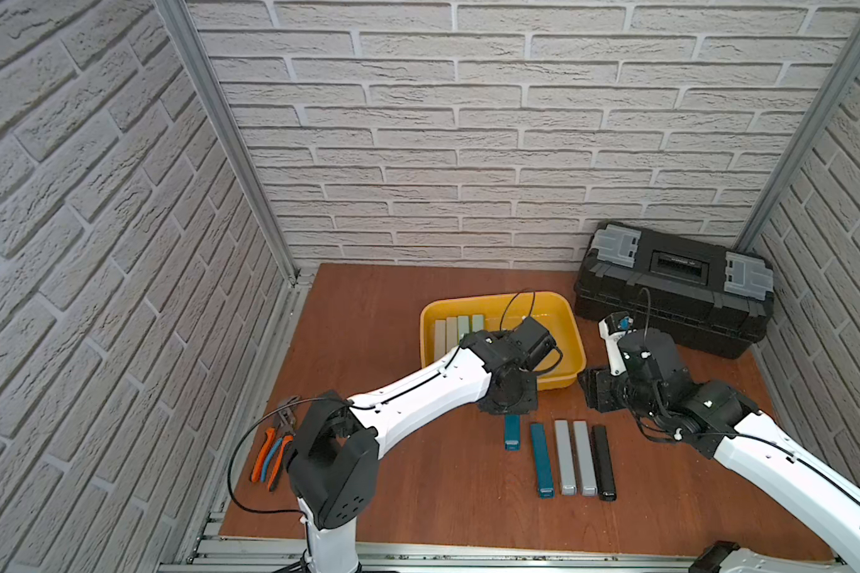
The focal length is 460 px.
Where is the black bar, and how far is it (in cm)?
(606, 487), 85.8 cm
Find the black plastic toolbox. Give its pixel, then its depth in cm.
(701, 296), 96.4 cm
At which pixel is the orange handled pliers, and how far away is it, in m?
(270, 434), 0.919 m
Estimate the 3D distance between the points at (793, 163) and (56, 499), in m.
1.390
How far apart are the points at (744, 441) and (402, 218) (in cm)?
90.1
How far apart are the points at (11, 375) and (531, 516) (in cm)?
76.5
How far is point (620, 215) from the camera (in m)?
1.131
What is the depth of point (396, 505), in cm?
85.7
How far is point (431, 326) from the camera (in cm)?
106.8
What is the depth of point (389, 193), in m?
1.088
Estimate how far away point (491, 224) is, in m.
1.159
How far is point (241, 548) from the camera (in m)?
0.824
